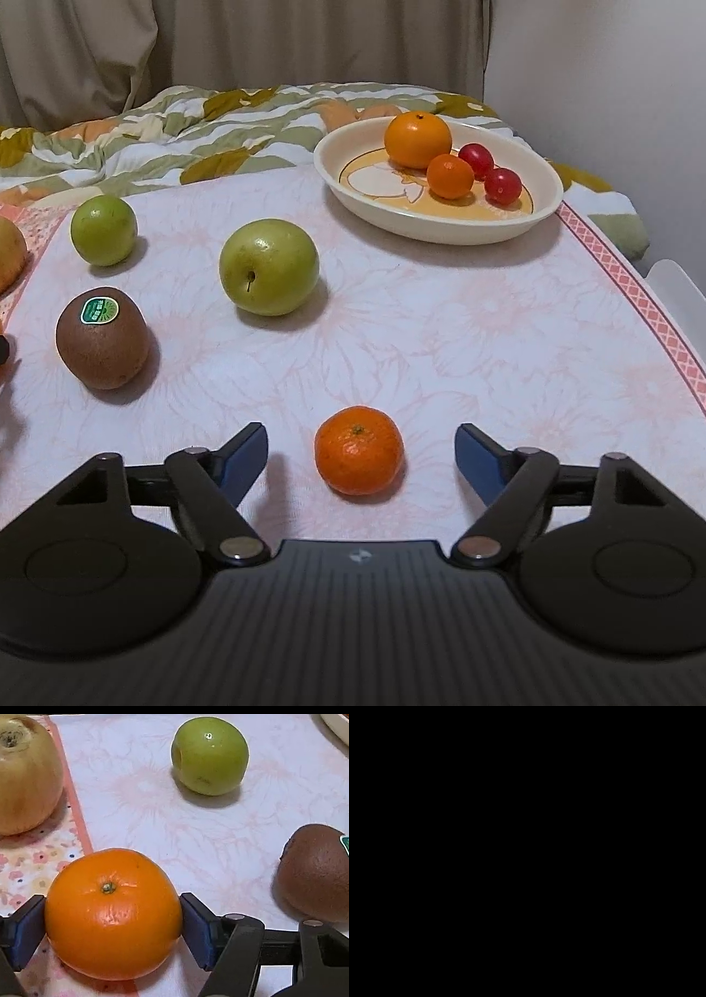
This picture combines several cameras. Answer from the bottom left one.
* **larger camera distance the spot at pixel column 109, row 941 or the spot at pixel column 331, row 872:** spot at pixel column 331, row 872
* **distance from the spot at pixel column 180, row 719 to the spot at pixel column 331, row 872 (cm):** 20.2
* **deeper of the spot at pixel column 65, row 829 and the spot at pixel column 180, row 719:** spot at pixel column 180, row 719
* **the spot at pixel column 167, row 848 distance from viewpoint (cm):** 21.1
